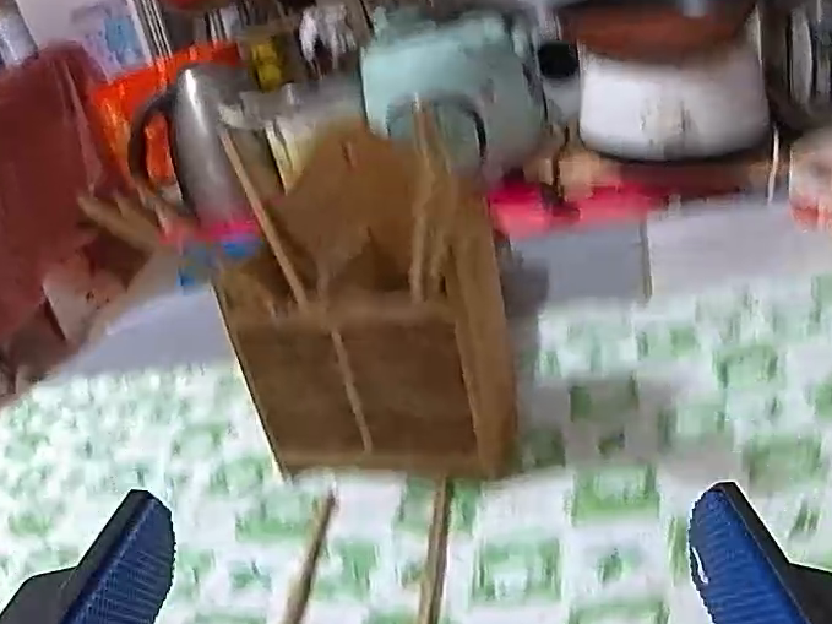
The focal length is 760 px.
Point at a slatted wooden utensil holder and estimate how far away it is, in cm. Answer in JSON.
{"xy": [366, 315], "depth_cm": 38.4}
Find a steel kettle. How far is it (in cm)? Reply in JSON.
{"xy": [202, 106], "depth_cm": 97.5}
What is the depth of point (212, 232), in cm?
102.6
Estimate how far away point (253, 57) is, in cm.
213.4
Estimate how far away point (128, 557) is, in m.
0.095
